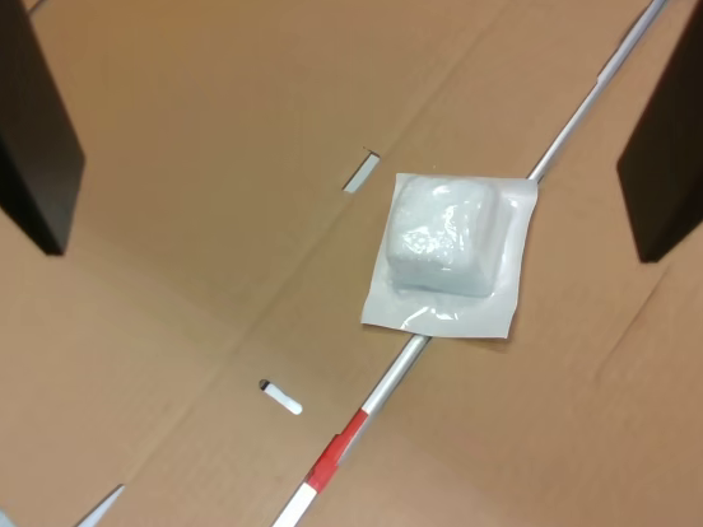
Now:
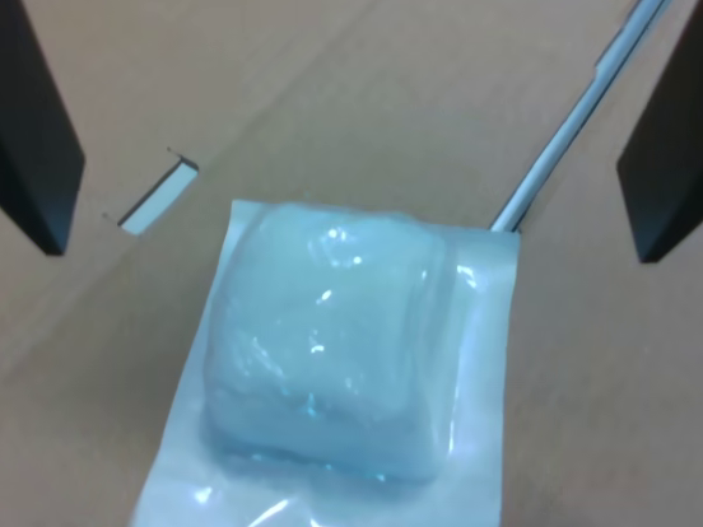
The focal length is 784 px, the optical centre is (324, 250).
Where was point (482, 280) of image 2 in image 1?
[520, 203]
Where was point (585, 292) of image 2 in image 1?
[573, 206]
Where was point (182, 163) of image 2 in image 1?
[371, 154]
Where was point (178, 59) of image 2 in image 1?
[366, 94]
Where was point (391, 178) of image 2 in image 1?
[478, 153]
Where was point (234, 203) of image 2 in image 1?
[397, 174]
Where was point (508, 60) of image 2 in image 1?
[547, 77]
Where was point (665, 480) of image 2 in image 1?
[599, 291]
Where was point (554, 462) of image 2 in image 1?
[548, 286]
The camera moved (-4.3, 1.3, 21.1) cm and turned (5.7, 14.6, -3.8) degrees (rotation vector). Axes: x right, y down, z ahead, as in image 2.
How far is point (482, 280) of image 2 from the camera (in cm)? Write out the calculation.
In image 1: (520, 203)
Lens distortion: small
Corrected for the turn = (520, 203) rotated by (-5.7, -14.6, 3.8) degrees = (316, 288)
Parallax in x = 316 − 482 = -166 px
Pixels from centre = 316 − 324 = -8 px
Depth = (focal length × move right − pixels from centre × move ahead) ÷ parallax = (784 × (-4.3) − (-8) × 21.1) ÷ (-166) = (-3371.2 − (-168.8)) ÷ (-166) = -3202.4 ÷ (-166) = 19.3 cm
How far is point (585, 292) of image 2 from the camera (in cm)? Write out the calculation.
In image 1: (573, 206)
Lens distortion: small
Corrected for the turn = (573, 206) rotated by (-5.7, -14.6, 3.8) degrees = (365, 294)
Parallax in x = 365 − 585 = -220 px
Pixels from centre = 365 − 324 = 41 px
Depth = (focal length × move right − pixels from centre × move ahead) ÷ parallax = (784 × (-4.3) − 41 × 21.1) ÷ (-220) = (-3371.2 − 865.1) ÷ (-220) = -4236.3 ÷ (-220) = 19.3 cm
